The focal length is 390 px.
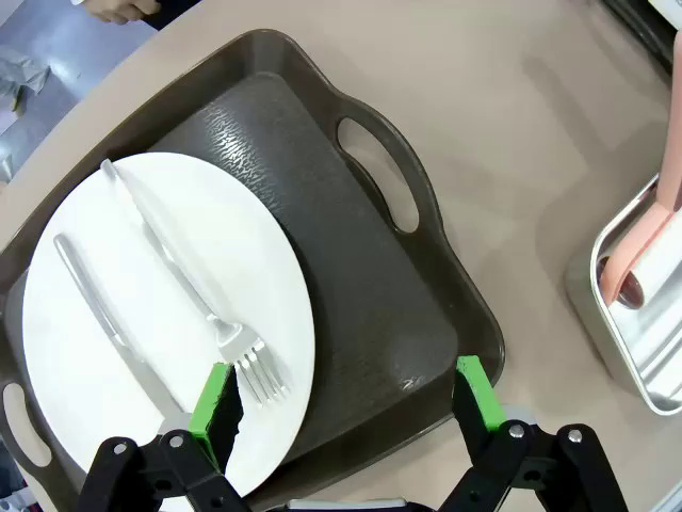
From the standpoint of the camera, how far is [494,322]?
0.661 feet

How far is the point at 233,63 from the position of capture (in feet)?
0.830

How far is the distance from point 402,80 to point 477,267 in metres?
0.142

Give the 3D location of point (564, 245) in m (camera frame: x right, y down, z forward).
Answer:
(0.150, -0.011, 0.230)

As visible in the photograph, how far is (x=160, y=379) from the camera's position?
0.801 feet

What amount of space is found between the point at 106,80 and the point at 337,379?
0.333 m

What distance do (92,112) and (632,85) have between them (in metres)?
0.478

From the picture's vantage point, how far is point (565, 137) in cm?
23.7

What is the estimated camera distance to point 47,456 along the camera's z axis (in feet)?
0.851

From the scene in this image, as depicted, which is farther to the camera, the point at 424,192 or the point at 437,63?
the point at 437,63

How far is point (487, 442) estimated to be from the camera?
0.313ft

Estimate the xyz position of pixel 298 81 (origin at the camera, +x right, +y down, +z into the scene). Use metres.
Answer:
(-0.029, -0.127, 0.252)

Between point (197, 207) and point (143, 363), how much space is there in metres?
0.118

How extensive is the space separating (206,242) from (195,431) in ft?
0.535

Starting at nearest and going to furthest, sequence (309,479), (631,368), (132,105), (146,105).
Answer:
(631,368) → (309,479) → (146,105) → (132,105)

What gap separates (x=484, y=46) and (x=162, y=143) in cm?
26.1

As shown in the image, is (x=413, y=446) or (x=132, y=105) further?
(x=132, y=105)

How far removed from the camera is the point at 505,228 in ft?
0.774

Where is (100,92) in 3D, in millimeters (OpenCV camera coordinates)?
(-224, -159, 290)

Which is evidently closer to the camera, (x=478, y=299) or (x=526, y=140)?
(x=478, y=299)

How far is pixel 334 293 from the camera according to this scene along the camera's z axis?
24.4cm

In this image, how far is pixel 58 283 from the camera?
0.254 meters

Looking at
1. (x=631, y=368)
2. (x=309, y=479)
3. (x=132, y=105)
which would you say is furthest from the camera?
(x=132, y=105)
